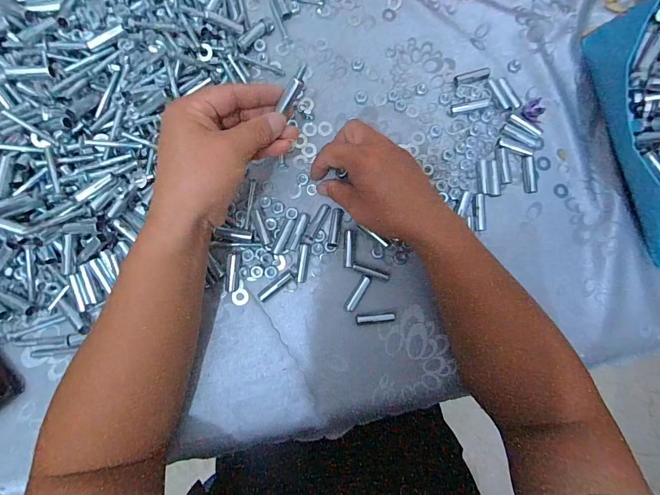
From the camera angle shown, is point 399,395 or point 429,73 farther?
point 429,73

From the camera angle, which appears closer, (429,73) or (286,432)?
(286,432)

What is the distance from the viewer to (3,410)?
34.7 cm

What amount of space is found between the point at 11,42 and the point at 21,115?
0.080 metres

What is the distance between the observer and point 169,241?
0.851ft

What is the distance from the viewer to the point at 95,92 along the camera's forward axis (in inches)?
14.29

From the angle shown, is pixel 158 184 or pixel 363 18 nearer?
pixel 158 184

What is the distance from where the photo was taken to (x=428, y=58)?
411mm

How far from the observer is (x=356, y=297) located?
0.363 metres

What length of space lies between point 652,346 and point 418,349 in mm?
260

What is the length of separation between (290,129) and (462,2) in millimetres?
287

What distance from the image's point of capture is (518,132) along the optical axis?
15.54 inches

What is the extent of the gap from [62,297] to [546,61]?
58.5 centimetres

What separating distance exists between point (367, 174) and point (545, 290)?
242mm

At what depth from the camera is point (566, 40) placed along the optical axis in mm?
418

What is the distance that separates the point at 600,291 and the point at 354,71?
36.1 centimetres

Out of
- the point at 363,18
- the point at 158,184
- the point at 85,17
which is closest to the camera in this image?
the point at 158,184

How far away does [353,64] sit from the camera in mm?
406

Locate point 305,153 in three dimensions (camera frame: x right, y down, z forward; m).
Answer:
(-0.027, -0.102, 0.388)

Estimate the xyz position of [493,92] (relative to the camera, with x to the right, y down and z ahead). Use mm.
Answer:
(184, -175, 401)

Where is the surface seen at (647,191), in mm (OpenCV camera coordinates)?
(328, -57, 366)

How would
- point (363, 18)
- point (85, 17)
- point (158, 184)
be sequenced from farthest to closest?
point (363, 18) → point (85, 17) → point (158, 184)

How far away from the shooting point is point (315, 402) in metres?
0.356
